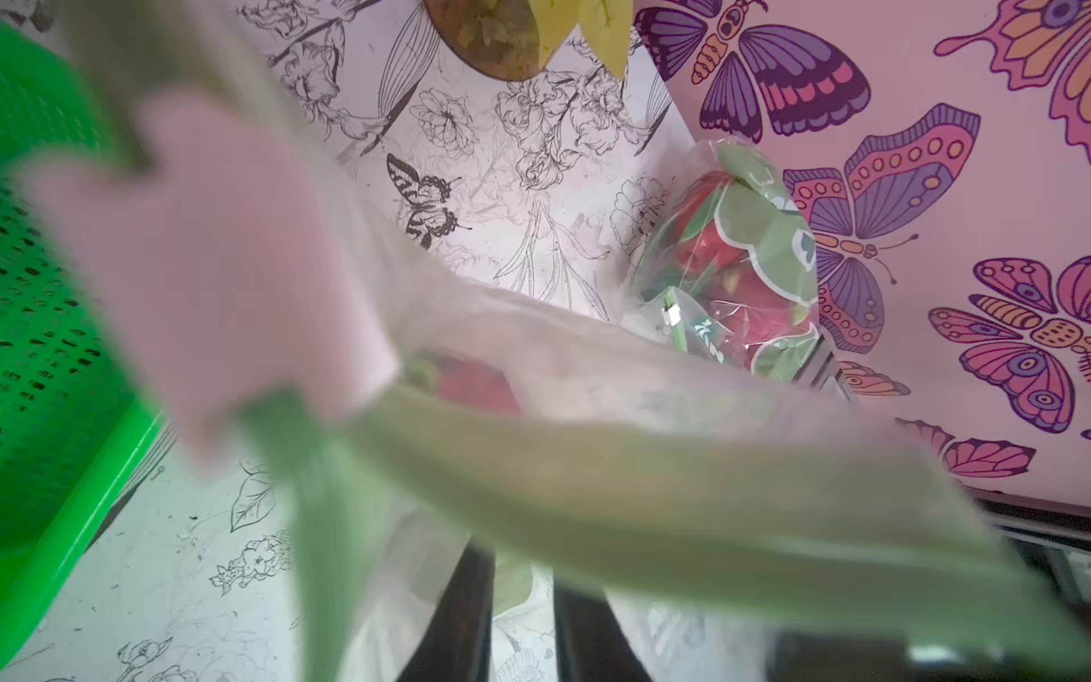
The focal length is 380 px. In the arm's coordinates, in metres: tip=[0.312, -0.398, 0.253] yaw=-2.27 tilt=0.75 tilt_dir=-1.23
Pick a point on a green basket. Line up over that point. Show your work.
Green basket: pixel (77, 429)
Going straight down, the gripper lands at: (528, 550)
Error right in the picture ≈ -0.189 m
Error up in the picture ≈ 0.019 m
Picture right, in the arm's axes = (cos(yaw), sin(yaw)) = (cos(-2.27), sin(-2.27)) = (-0.644, -0.765)
Picture up, in the arm's axes = (-sin(yaw), cos(yaw)) = (0.765, -0.644)
Move = error right × picture right + error up × picture up = -0.189 × (-0.644, -0.765) + 0.019 × (0.765, -0.644) = (0.136, 0.132) m
Goal = tip + move = (0.312, -0.398) + (0.136, 0.132) = (0.448, -0.266) m
Distance to move = √(0.136² + 0.132²) = 0.190 m
Lined up before the move (within 0.02 m)? 0.190 ≥ 0.02, so no
